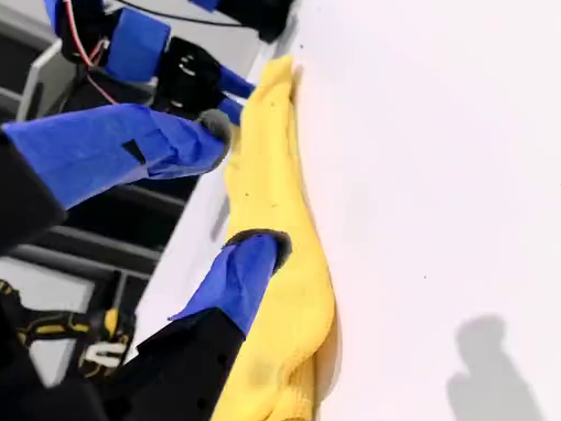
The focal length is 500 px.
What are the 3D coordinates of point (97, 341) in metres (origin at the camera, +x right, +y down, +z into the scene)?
(-0.310, 0.222, 0.882)

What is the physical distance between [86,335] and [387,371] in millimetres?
805

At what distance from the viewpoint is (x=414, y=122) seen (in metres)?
0.231

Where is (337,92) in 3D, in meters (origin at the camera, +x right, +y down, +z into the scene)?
(0.040, -0.083, 0.342)

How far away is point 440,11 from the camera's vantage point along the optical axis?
0.798 feet

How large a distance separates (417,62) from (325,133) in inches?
3.93

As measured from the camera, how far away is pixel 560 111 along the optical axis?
6.09 inches

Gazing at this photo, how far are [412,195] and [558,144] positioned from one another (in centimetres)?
7.1

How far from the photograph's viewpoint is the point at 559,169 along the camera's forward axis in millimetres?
149

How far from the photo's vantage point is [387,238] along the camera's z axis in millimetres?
221

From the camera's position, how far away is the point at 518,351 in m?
0.142

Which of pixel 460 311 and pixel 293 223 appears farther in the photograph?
pixel 293 223

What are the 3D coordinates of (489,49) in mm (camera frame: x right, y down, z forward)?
(85, -66, 196)

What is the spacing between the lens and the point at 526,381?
13.7cm

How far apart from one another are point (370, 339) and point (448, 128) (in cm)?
9.5

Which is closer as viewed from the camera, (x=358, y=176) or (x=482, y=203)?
(x=482, y=203)

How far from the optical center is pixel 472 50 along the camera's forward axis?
0.208m

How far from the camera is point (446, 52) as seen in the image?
0.225 metres

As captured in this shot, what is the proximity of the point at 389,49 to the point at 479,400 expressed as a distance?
0.204 meters

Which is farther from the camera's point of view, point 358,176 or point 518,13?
point 358,176

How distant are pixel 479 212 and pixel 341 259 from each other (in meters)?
0.093
